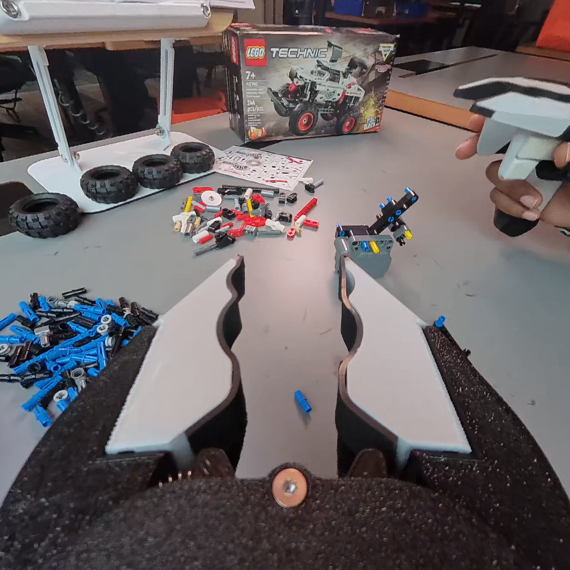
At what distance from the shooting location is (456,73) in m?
0.885

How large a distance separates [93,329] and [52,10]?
25.8 centimetres

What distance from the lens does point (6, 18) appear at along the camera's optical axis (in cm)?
24.1

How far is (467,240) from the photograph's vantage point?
0.339 m

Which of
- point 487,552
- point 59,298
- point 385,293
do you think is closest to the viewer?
point 487,552

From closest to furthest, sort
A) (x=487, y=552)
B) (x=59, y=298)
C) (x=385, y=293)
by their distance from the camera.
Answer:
(x=487, y=552) < (x=385, y=293) < (x=59, y=298)

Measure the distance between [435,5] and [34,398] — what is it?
16.565 feet

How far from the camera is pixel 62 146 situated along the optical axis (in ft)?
1.221

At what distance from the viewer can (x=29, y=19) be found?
9.76 inches

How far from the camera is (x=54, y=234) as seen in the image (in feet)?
1.007

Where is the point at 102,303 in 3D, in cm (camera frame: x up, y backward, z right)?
(-1.5, -24.6, -14.4)

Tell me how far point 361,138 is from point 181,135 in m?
0.315

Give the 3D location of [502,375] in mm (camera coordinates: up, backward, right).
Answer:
(-67, -215, 161)

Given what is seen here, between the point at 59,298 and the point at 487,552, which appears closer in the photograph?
the point at 487,552

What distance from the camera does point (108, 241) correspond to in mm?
312

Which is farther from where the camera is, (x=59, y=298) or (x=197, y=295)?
(x=59, y=298)

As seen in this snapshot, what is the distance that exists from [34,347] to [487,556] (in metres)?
0.265

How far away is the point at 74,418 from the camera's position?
6.8cm

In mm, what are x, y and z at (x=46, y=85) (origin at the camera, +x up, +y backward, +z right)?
(196, -317, -235)

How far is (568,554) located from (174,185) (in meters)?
0.433

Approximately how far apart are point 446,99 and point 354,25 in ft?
9.316

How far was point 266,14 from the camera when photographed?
4106mm

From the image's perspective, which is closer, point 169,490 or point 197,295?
point 169,490
